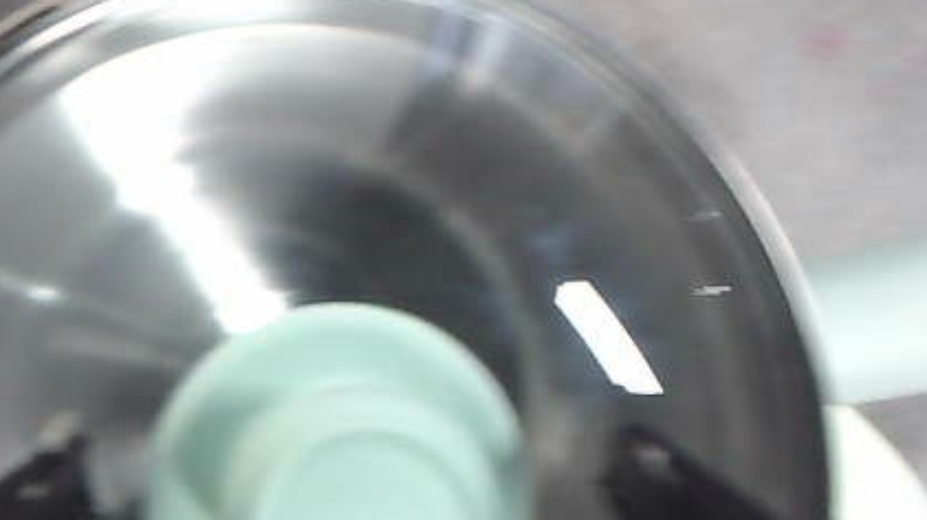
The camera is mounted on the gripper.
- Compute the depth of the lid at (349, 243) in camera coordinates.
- approximately 154 millimetres
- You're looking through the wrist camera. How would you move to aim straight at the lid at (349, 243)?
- left: 2 millimetres / up: 14 millimetres
